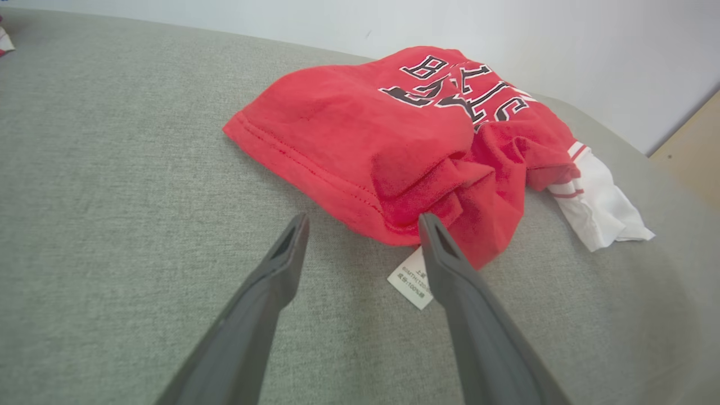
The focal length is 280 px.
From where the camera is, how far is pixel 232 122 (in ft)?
0.57

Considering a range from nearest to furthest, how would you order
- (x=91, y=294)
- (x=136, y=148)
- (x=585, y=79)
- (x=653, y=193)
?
(x=91, y=294)
(x=136, y=148)
(x=653, y=193)
(x=585, y=79)

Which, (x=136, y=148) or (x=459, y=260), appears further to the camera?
(x=136, y=148)

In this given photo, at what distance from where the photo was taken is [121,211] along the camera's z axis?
0.13m

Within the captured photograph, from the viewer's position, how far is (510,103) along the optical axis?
27.1cm

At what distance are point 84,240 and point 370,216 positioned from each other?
138 mm

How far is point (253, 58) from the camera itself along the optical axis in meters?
0.28

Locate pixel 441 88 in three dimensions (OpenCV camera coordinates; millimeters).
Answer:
(80, -130, 271)

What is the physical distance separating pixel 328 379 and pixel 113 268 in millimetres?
111

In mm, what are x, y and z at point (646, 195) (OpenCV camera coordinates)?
(356, -26, 323)

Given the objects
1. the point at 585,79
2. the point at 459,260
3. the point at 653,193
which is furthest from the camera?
the point at 585,79

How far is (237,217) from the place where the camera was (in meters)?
0.15

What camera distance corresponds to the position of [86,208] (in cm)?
13.0

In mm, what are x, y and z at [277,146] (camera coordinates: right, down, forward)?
(-50, -41, 158)

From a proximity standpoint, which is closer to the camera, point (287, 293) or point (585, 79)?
point (287, 293)

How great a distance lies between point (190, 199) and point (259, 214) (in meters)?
0.04

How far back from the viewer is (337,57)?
34.4cm

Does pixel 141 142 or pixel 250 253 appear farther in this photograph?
pixel 141 142

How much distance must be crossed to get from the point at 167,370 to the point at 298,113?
0.455ft

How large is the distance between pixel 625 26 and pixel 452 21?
0.50m

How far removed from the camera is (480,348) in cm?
6.1

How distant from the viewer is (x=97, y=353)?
0.10 metres

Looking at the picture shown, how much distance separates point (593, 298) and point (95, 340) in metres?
0.29
